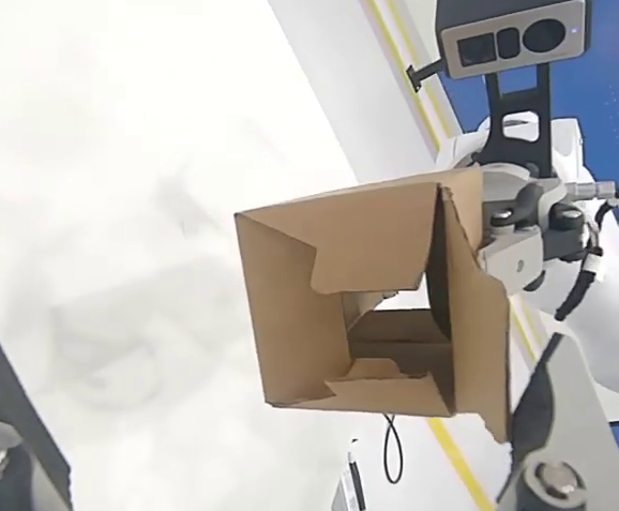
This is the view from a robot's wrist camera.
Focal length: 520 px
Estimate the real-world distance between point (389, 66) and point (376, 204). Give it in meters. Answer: ~2.964 meters
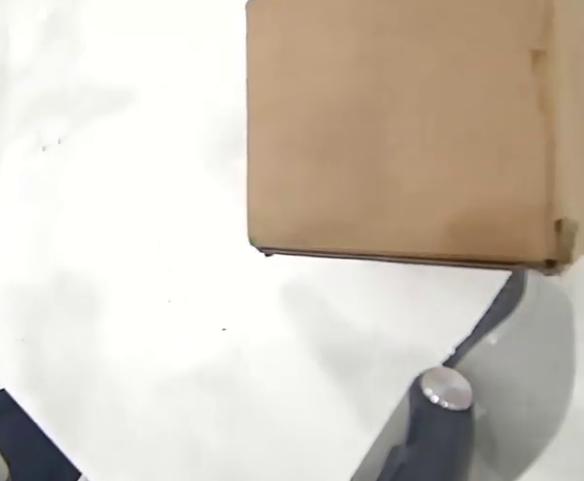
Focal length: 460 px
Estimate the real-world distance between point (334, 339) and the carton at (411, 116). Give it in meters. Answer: ~0.129 meters
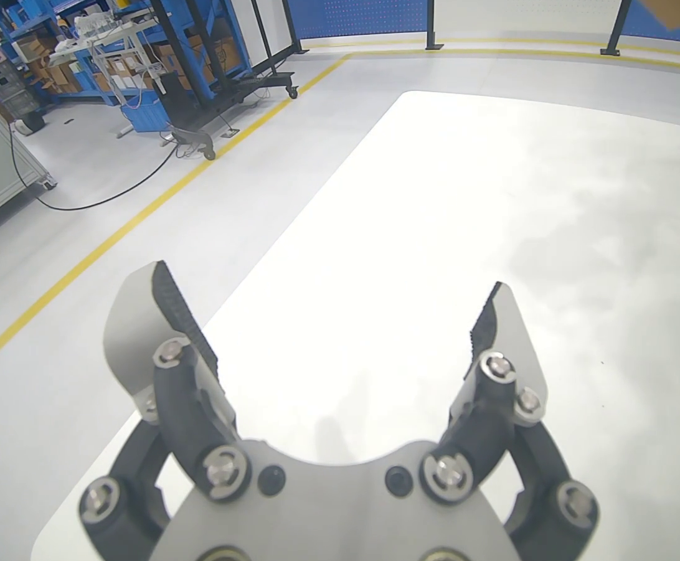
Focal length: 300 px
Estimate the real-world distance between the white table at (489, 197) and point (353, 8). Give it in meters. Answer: ~3.347 meters
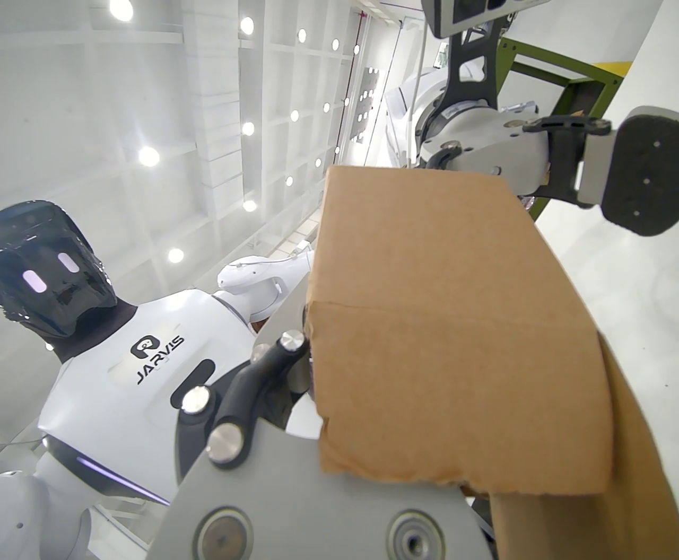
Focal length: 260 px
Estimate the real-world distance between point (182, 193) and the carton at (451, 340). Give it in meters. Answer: ~4.737 meters
